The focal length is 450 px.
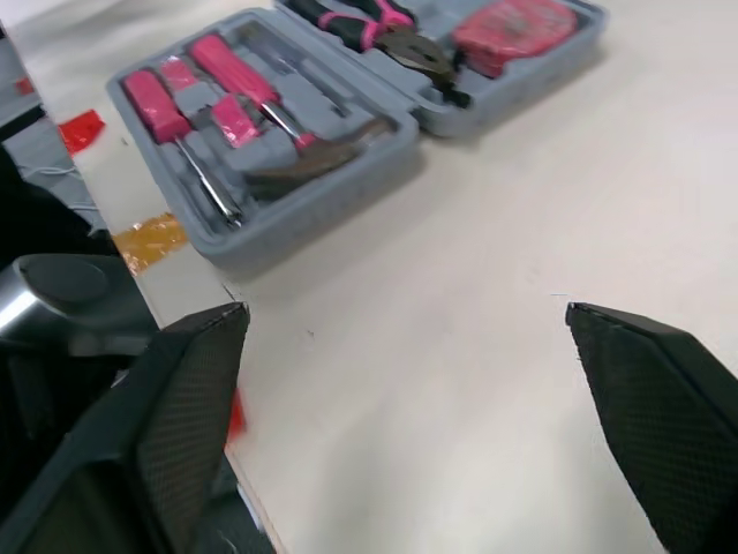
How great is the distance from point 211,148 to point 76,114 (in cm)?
15.3

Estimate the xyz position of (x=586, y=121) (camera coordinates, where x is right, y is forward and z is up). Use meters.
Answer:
(0.102, 0.211, 0.073)

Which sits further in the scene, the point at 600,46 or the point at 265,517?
the point at 600,46

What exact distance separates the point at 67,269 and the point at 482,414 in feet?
1.096

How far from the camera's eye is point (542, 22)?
0.234 metres

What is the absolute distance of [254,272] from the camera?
0.644 feet

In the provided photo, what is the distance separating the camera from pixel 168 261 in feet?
0.704

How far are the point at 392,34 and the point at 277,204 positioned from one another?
0.138m

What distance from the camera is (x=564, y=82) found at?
0.750 feet

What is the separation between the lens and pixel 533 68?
22.3 cm

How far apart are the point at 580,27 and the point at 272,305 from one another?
216mm

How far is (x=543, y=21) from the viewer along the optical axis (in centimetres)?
23.5

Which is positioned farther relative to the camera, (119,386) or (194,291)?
(194,291)

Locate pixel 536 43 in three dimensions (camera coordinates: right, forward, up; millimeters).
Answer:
(85, 229, 120)

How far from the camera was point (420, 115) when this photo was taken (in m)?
0.222

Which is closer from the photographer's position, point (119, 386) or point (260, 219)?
point (119, 386)

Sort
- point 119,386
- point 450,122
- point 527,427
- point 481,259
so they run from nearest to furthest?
1. point 119,386
2. point 527,427
3. point 481,259
4. point 450,122

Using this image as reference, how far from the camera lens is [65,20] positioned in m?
0.410

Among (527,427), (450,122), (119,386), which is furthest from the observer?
(450,122)

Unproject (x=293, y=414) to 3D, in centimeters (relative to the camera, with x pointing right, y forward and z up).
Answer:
(-2.8, 16.1, -4.9)

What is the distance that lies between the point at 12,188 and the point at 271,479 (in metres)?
0.895

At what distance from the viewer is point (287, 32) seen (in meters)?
0.277

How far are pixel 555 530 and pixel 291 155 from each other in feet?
0.601
